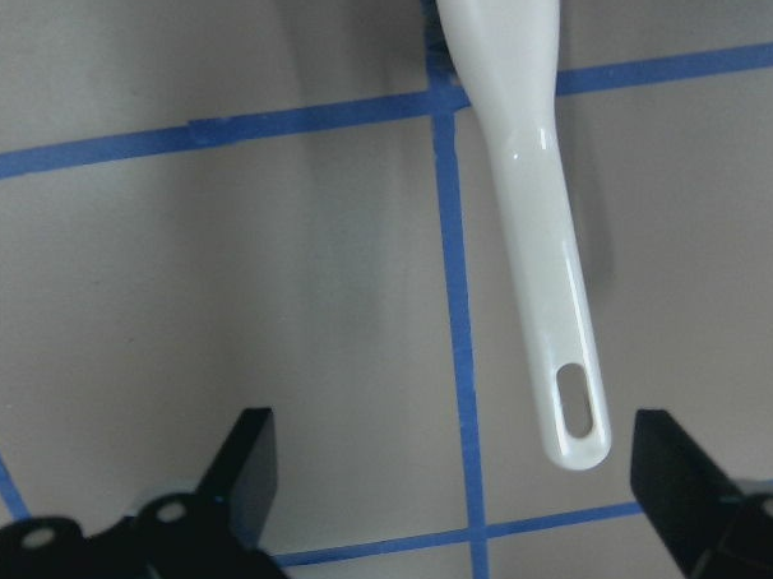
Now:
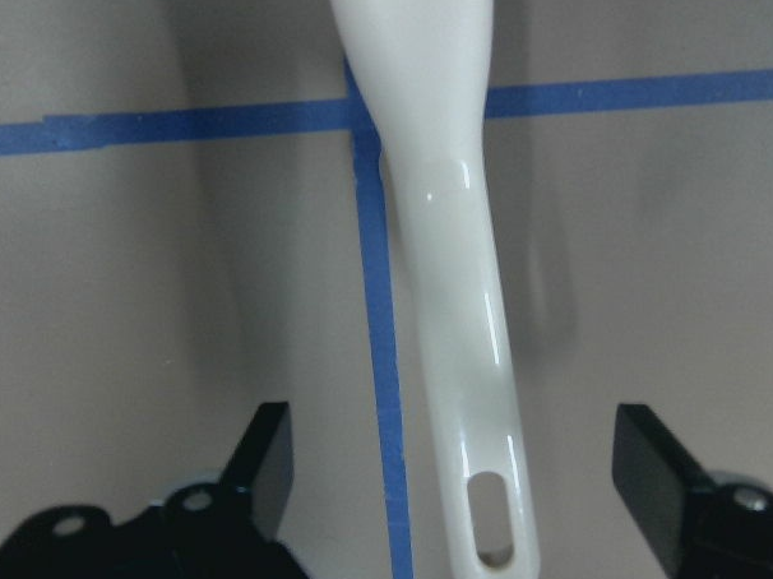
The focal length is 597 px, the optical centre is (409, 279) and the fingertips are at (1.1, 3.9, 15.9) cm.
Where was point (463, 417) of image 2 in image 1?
[549, 325]
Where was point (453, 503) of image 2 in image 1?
[545, 391]
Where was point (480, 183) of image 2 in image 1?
[552, 144]
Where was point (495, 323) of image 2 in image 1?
[569, 253]
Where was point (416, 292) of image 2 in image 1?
[507, 233]
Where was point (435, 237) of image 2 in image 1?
[522, 188]
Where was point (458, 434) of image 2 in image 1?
[546, 338]
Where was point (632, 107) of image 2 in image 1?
[652, 82]
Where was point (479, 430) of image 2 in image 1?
[561, 334]
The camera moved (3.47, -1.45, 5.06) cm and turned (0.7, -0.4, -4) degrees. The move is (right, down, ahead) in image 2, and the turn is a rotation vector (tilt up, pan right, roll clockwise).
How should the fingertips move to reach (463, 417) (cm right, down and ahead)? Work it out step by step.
Same point in image 1: (549, 325)
Lens distortion: small
Without the rotation = (549, 325) rotated by (-0.7, 0.4, 4) degrees = (550, 342)
Parallax in x = 550 − 463 = 87 px
Pixels from centre = 550 − 409 = 141 px
Depth = (focal length × move right − pixels from centre × move ahead) ÷ parallax = (597 × 3.47 − 141 × 5.06) ÷ 87 = (2071.59 − 713.46) ÷ 87 = 1358.13 ÷ 87 = 15.6 cm
Right of the camera = (x − centre x) × depth ÷ focal length = (463 − 409) × 15.6 ÷ 597 = 1.4 cm
Down from the camera = (y − centre y) × depth ÷ focal length = (417 − 279) × 15.6 ÷ 597 = 3.6 cm
From the fingertips = (right, down, depth) − fingertips = (1.4, 3.6, 15.6) − (1.1, 3.9, 15.9) = (0.3, -0.3, -0.3) cm
Between the fingers? yes
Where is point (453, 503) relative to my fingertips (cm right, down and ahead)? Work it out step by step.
Same point in image 1: (545, 391)
Lens distortion: small
Without the rotation = (545, 391) rotated by (-0.7, 0.4, 4) degrees = (541, 408)
Parallax in y = 408 − 503 = -95 px
Pixels from centre = 408 − 279 = 129 px
Depth = (focal length × move down − pixels from centre × move ahead) ÷ parallax = (597 × (-1.45) − 129 × 5.06) ÷ (-95) = (-865.65 − 652.74) ÷ (-95) = -1518.39 ÷ (-95) = 16.0 cm
Right of the camera = (x − centre x) × depth ÷ focal length = (453 − 409) × 16.0 ÷ 597 = 1.2 cm
Down from the camera = (y − centre y) × depth ÷ focal length = (503 − 279) × 16.0 ÷ 597 = 6.0 cm
From the fingertips = (right, down, depth) − fingertips = (1.2, 6.0, 16.0) − (1.1, 3.9, 15.9) = (0.1, 2.1, 0.1) cm
Between the fingers? no
